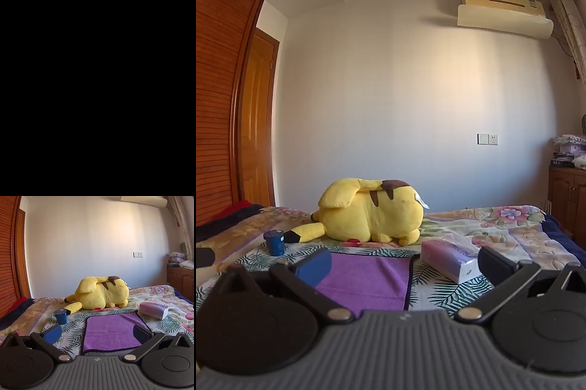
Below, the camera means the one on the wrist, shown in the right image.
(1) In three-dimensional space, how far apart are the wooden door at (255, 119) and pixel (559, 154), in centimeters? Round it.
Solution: Around 257 centimeters, point to point.
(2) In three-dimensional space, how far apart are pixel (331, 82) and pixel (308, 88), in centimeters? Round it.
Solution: Around 23 centimeters, point to point.
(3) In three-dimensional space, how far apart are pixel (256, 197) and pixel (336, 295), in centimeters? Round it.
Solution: Around 166 centimeters, point to point.
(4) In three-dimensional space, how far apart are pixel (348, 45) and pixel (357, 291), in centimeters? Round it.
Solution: Around 197 centimeters, point to point.
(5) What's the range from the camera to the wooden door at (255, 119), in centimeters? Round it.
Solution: The depth is 162 centimeters.
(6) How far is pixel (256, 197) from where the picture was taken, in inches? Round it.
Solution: Depth: 66 inches.
